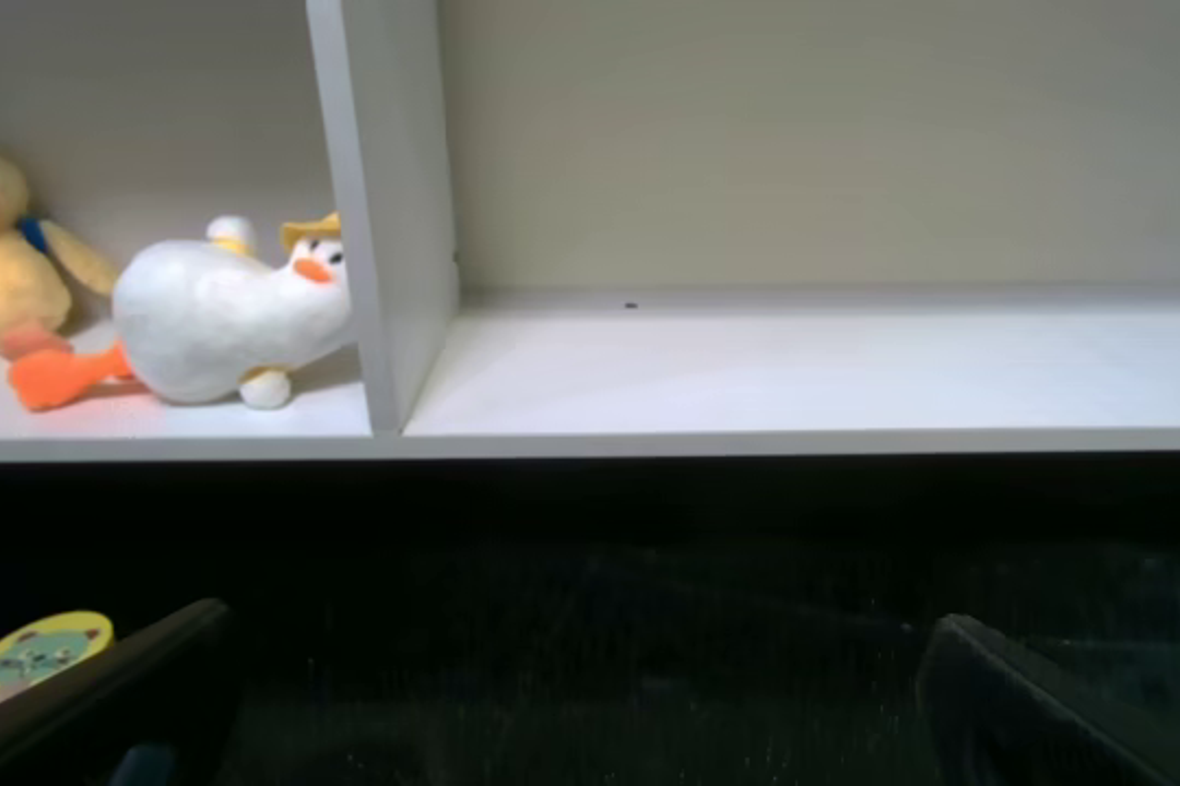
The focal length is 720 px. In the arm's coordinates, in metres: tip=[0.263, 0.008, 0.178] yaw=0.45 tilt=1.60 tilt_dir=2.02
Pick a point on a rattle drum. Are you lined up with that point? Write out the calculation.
Rattle drum: at (29, 658)
Going straight down, the gripper lands: below the image
Error right in the image ~ -0.248 m
Error up in the image ~ 0.143 m
Image right, in the arm's axes = (cos(yaw), sin(yaw)) = (cos(0.45), sin(0.45)) = (0.900, 0.435)
Image up, in the arm's axes = (-sin(yaw), cos(yaw)) = (-0.435, 0.900)
Move = error right * image right + error up * image up = -0.248 * (0.900, 0.435) + 0.143 * (-0.435, 0.900) = (-0.285, 0.021) m
Target = tip + move = (0.263, 0.008) + (-0.285, 0.021) = (-0.022, 0.029) m
Length of the move = sqrt((-0.285)**2 + 0.021**2) = 0.286 m
Lined up (within 0.02 m)? 0.286 >= 0.02, so no
